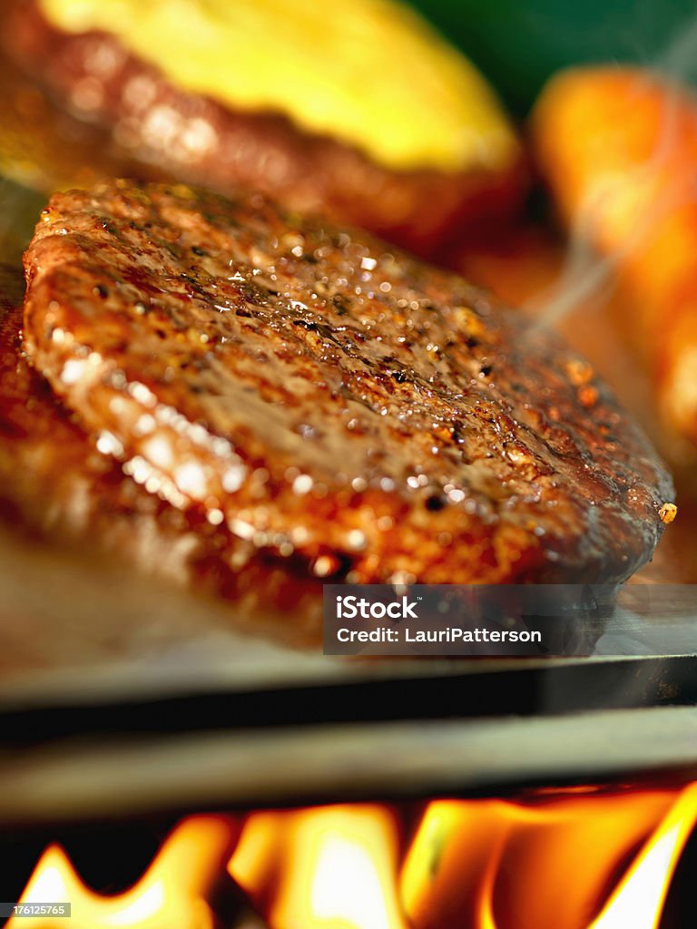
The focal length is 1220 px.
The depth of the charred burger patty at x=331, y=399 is 18.7 cm.
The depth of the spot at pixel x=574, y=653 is 18.7 cm.
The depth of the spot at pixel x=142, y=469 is 17.8 cm.
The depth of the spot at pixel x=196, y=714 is 16.5 cm.
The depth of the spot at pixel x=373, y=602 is 17.8 cm.
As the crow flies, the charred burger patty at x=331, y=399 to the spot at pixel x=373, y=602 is 3.2 cm.
